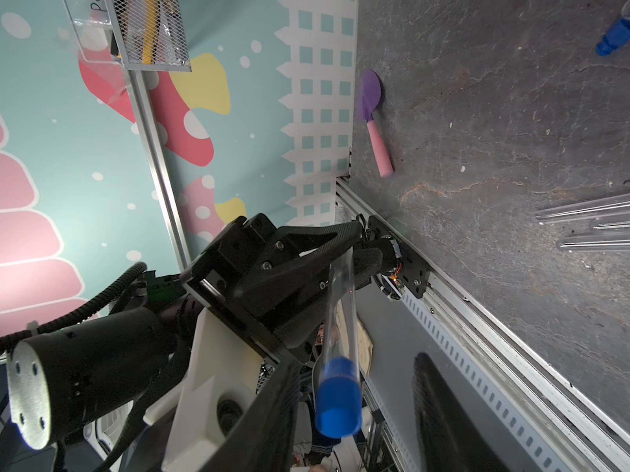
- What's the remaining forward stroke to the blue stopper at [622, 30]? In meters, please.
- 0.173 m
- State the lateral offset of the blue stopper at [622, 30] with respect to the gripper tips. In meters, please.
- Right: 0.196 m
